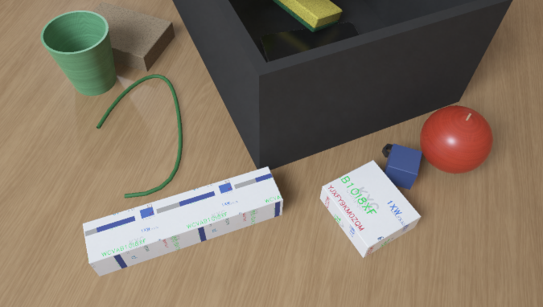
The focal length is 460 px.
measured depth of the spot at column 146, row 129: 597 mm
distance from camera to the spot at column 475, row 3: 488 mm
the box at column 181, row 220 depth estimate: 485 mm
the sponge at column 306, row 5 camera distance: 670 mm
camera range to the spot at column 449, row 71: 560 mm
